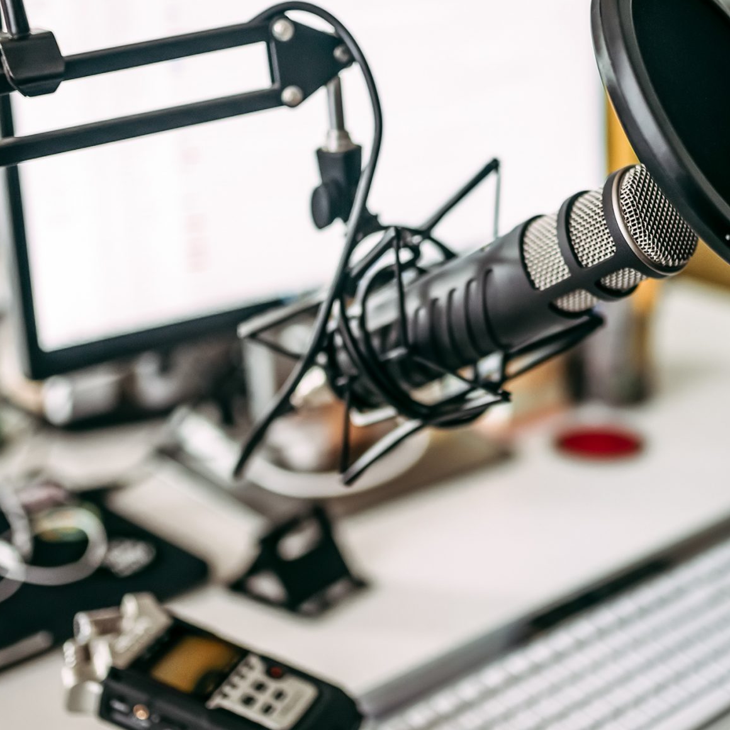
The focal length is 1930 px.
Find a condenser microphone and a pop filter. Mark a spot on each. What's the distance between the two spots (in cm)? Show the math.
Condenser microphone: pixel (510, 289), depth ≈ 89.8 cm
Pop filter: pixel (708, 116), depth ≈ 80.8 cm
Offset in the image plane ≈ 10.9 cm
Depth offset = 89.8 − 80.8 = 9.0 cm
Straight-line distance = √(offset in the image plane² + depth offset²) = √(10.9² + 9.0²) = 14.1 cm
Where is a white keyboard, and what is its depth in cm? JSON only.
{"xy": [639, 663], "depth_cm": 106.7}
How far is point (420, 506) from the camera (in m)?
1.27
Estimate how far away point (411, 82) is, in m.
1.24
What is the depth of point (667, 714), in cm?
102.5
